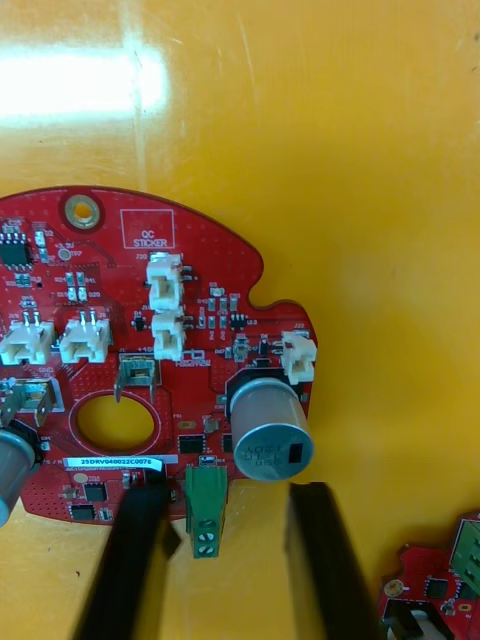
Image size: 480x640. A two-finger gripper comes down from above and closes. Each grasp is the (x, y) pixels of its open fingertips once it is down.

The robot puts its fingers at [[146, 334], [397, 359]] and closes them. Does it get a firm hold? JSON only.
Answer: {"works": false, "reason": "slips"}

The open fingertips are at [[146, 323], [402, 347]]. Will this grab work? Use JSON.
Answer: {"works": false, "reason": "slips"}

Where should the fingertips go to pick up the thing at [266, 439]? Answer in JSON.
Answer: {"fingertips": [[160, 434], [398, 364]]}

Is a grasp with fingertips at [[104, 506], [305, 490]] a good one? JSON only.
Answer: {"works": true}

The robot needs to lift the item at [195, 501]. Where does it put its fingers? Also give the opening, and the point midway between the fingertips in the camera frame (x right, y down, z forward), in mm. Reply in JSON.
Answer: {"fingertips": [[140, 502], [270, 497]], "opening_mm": 33, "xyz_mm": [-6, 49, 101]}

